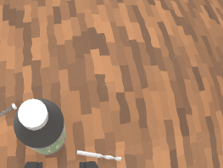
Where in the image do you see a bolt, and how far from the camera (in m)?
[7, 110], 0.305 m

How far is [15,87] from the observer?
13.06 inches

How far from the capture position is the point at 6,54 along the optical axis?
355mm

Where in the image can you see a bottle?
(36, 120)

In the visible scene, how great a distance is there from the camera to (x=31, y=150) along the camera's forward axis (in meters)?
0.294

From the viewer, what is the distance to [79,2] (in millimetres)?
439
